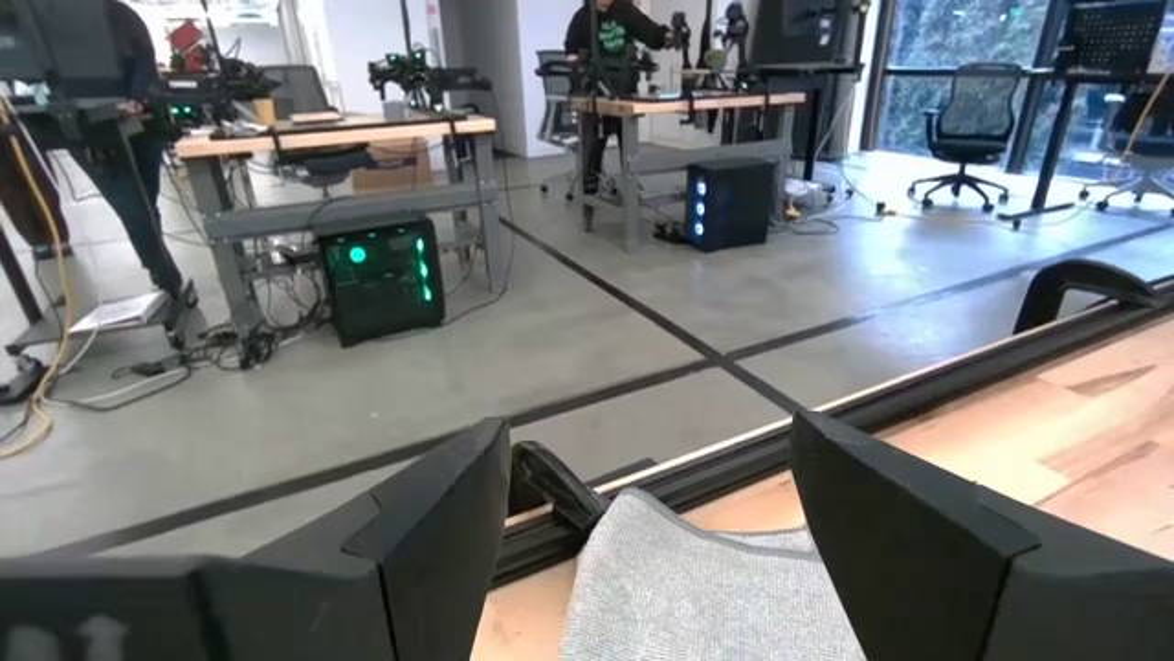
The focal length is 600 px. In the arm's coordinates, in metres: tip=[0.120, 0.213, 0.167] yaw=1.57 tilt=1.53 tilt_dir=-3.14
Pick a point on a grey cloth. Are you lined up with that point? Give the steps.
Grey cloth: at (714, 588)
Spot straight below the gripper: below the picture
Offset right in the picture ≈ 0.046 m
Offset up in the picture ≈ 0.123 m
Picture right, in the arm's axes = (cos(yaw), sin(yaw)) = (cos(1.57), sin(1.57)) = (0.001, 1.000)
Picture up, in the arm's axes = (-sin(yaw), cos(yaw)) = (-1.000, 0.001)
Move = offset right * picture right + offset up * picture up = 0.046 * (0.001, 1.000) + 0.123 * (-1.000, 0.001) = (-0.123, 0.046) m
Target = tip + move = (0.120, 0.213) + (-0.123, 0.046) = (-0.003, 0.259) m
Length of the move = sqrt((-0.123)^2 + 0.046^2) = 0.131 m
Lined up (within 0.02 m)? 0.131 >= 0.02, so no
